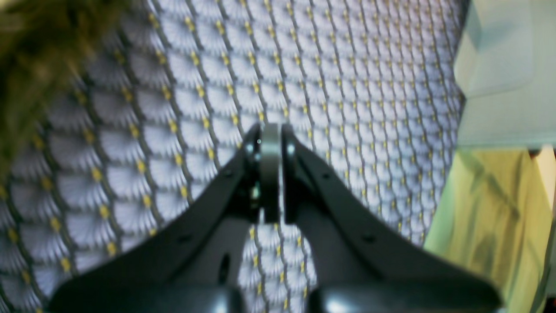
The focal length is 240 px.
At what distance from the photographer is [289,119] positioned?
0.26 metres

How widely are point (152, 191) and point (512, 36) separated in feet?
1.92

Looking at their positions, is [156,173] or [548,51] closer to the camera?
[156,173]

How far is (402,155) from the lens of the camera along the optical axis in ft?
1.17

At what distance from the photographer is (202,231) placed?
6.0 cm

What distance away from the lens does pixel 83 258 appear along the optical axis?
173 millimetres

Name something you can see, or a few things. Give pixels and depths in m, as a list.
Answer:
- T-shirt (26, 52): 0.155 m

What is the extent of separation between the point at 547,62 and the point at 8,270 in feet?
2.13

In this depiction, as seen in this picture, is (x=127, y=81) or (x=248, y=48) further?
(x=248, y=48)

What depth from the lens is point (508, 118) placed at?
0.36 metres

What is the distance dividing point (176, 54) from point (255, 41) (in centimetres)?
7.8

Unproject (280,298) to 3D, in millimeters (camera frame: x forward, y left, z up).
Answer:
(259, -2, -155)

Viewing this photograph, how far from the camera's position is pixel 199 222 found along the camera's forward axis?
0.209 ft

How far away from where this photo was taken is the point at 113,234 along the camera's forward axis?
0.18 metres

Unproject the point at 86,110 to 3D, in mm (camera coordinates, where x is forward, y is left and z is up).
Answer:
(173, 141, 34)

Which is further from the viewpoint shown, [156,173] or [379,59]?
[379,59]

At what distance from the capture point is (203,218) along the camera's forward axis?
65 millimetres

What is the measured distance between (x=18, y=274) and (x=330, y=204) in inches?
8.54
